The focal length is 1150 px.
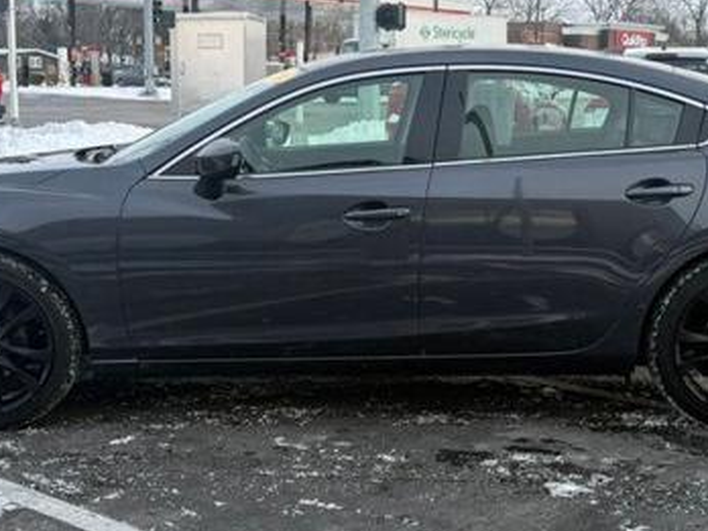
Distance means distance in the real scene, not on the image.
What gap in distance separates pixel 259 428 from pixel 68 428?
2.60ft

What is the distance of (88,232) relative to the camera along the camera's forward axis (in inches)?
182

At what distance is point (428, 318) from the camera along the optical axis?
462 centimetres

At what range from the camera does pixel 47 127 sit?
22.1 m

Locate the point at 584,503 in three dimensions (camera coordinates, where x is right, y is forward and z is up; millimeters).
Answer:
(808, 3973, -833)

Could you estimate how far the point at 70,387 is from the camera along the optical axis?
187 inches

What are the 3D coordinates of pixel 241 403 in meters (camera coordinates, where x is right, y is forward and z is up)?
(-0.50, 5.14, -0.62)

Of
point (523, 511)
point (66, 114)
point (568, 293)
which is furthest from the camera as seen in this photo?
point (66, 114)

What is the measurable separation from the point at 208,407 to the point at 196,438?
0.43 meters

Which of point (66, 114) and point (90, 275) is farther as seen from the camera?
point (66, 114)

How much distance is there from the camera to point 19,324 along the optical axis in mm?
4687

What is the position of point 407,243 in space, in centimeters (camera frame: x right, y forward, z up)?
(21, 457, 9)

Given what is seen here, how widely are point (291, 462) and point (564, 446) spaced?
1.10 m

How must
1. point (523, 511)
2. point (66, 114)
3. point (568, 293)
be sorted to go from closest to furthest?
point (523, 511) → point (568, 293) → point (66, 114)

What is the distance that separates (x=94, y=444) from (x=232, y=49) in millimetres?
18804

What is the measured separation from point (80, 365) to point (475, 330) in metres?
1.61

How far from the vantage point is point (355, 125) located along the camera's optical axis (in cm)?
473

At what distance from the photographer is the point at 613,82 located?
4.70 m

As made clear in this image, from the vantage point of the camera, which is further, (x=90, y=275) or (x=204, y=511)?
(x=90, y=275)

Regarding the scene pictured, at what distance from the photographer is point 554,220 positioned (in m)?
4.56

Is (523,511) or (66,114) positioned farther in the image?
(66,114)

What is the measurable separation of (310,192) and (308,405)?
1.05m

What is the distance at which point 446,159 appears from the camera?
15.2 feet
